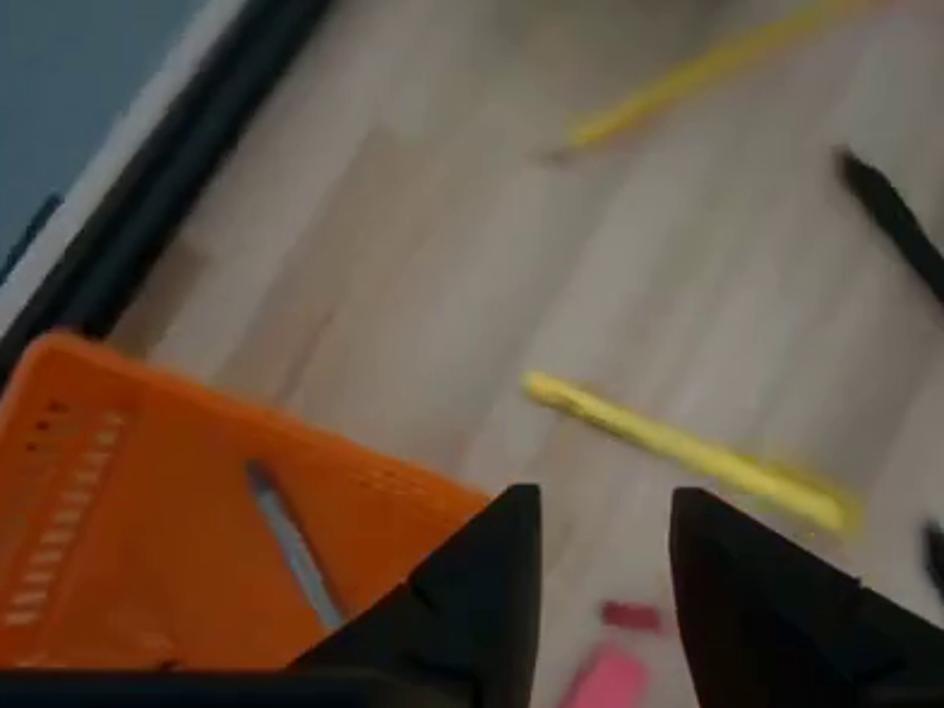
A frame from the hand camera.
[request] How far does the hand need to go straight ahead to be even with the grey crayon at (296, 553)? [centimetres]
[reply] 13.6 cm
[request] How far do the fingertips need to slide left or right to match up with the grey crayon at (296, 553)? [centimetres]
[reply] 9.8 cm left
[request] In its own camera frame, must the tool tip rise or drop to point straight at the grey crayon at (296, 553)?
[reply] down
